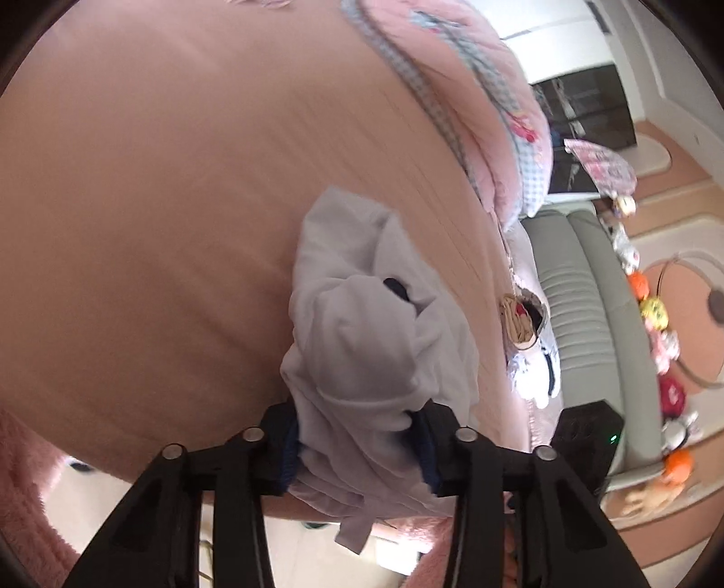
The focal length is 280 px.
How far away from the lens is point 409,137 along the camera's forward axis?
392 mm

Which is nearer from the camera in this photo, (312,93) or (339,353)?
(339,353)

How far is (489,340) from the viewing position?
16.19 inches

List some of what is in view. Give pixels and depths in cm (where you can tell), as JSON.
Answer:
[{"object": "pink quilt", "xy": [475, 113], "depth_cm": 54.9}, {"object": "green light", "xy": [614, 438]}, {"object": "pale grey garment", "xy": [362, 344], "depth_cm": 8.7}, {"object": "tan bed sheet", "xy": [159, 204], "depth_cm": 8.9}, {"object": "grey padded headboard", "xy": [588, 294], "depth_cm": 94.0}]

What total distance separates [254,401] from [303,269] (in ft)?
0.193

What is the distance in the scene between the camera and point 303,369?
9.3cm

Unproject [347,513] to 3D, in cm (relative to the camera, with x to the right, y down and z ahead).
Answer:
(-0.5, 10.3, 11.2)

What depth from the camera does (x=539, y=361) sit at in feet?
1.485

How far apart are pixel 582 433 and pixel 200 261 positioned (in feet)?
0.877

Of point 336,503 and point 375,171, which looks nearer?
point 336,503

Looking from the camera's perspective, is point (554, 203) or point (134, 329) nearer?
point (134, 329)

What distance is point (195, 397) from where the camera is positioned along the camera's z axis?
0.287 feet

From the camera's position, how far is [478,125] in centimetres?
57.4

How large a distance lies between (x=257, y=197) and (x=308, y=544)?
76.2cm

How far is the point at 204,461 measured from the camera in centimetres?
6.3

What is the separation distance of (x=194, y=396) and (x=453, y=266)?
33.7 centimetres

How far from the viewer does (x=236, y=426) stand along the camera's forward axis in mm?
97

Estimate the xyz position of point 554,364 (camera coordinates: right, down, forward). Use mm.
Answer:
(394, 112, 450)
